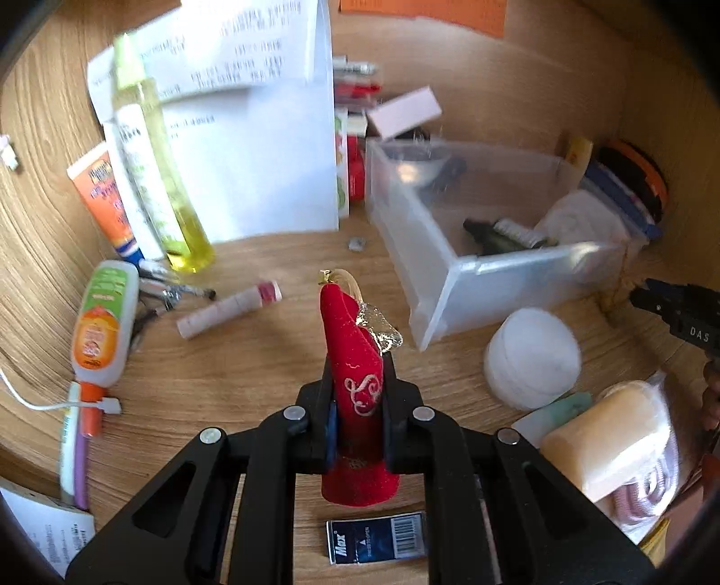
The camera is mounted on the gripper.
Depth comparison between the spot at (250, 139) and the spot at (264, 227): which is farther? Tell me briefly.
The spot at (264, 227) is farther.

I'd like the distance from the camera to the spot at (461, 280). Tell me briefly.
It's 0.123 m away.

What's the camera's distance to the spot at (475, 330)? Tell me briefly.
Roughly 0.184 m from the viewpoint.

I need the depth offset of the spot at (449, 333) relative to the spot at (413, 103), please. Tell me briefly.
Depth difference is -0.046 m.

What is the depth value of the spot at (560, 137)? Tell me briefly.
0.316 m, roughly.

